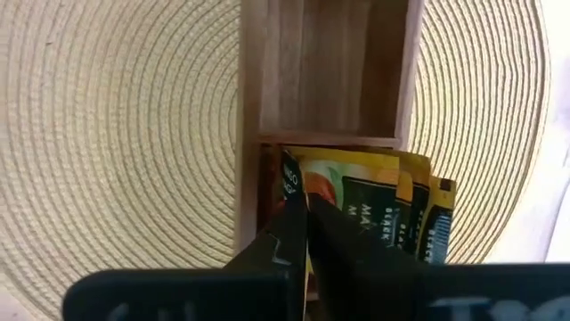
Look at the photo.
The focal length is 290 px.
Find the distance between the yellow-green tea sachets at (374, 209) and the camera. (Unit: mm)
121 mm
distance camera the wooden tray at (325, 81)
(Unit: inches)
6.5 in
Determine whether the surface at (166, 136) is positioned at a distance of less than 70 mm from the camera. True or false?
false
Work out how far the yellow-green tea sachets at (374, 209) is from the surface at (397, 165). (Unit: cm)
2.1 cm
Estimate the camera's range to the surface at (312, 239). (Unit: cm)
9.4 cm
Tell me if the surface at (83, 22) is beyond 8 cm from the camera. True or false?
true
